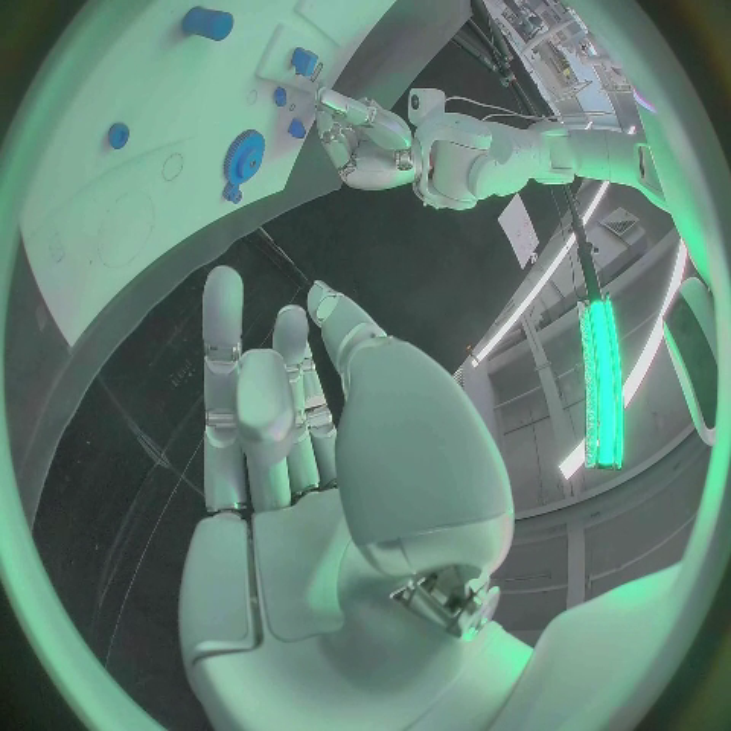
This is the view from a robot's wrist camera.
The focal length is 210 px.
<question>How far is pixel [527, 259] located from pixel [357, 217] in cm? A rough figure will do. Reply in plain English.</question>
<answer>102cm or so.</answer>
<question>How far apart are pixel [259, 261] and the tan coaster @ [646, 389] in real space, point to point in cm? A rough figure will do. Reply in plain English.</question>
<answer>I don't see any tan coaster in this image.</answer>
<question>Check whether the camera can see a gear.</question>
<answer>Yes</answer>
